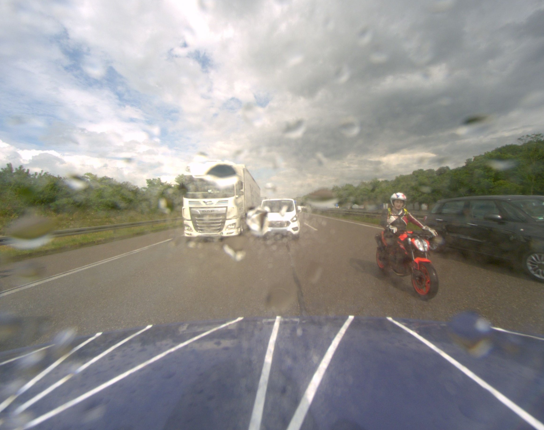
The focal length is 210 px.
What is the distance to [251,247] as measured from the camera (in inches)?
353

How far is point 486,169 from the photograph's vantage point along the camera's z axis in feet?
120

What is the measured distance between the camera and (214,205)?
964cm

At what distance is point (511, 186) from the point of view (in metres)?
30.9

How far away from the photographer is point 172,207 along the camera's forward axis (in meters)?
35.1

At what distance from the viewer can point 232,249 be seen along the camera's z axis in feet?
29.4

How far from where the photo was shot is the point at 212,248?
9.22 metres

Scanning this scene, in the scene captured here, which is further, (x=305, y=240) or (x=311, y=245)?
(x=305, y=240)

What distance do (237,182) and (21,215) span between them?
53.1ft

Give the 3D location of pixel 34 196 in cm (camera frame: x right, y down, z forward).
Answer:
(-1742, -139, 1642)

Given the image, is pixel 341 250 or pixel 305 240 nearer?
pixel 341 250

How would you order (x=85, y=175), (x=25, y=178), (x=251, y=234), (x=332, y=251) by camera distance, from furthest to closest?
1. (x=85, y=175)
2. (x=25, y=178)
3. (x=251, y=234)
4. (x=332, y=251)

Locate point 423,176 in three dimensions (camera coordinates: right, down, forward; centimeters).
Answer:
(4023, -1019, 5524)

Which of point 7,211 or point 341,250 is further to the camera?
point 7,211

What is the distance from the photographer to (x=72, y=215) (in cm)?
1859

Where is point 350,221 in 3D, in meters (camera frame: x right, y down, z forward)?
(7.24, 0.62, 19.49)

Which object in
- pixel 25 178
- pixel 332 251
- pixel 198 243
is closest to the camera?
pixel 332 251

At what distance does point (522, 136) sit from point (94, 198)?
192 ft

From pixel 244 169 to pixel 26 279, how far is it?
930 centimetres

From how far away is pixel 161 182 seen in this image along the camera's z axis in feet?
118

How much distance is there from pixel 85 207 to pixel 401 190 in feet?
218

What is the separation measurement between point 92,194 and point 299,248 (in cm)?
2312

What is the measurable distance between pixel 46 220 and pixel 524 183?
65449mm
